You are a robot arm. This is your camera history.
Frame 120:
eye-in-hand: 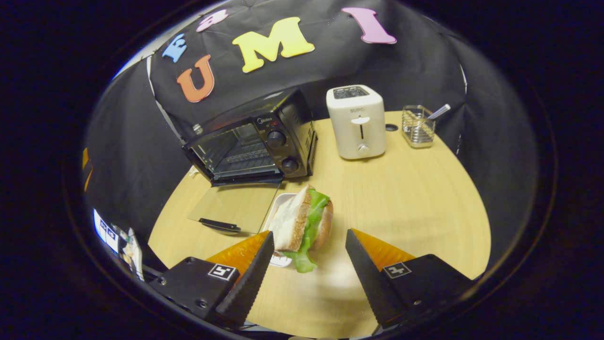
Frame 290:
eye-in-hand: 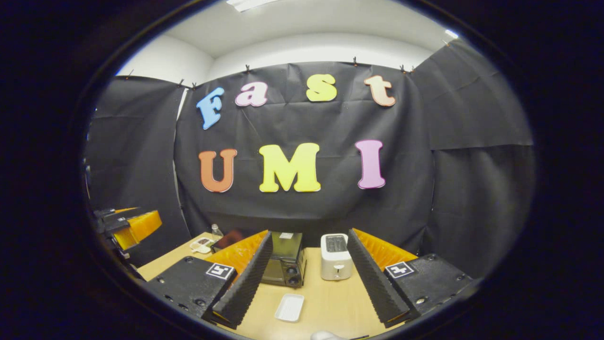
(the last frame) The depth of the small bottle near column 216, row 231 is 0.565 m.
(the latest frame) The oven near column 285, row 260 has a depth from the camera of 0.384 m.
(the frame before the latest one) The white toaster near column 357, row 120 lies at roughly 0.264 m from the camera.
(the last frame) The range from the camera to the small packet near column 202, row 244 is 0.636 m.
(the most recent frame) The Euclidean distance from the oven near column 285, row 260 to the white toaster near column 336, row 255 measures 0.171 m.
